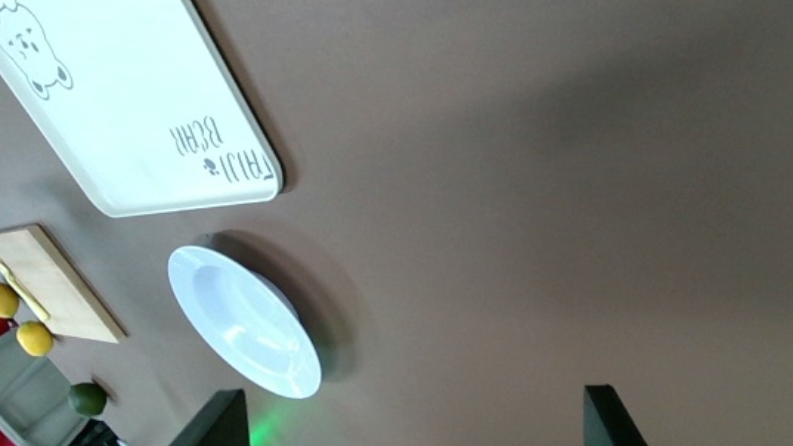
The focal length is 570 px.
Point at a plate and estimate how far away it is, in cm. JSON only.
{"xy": [237, 309], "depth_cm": 67.7}
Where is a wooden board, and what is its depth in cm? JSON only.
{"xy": [27, 250], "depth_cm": 96.3}
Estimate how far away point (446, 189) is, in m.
0.415
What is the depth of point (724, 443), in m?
0.408
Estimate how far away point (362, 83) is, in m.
0.401
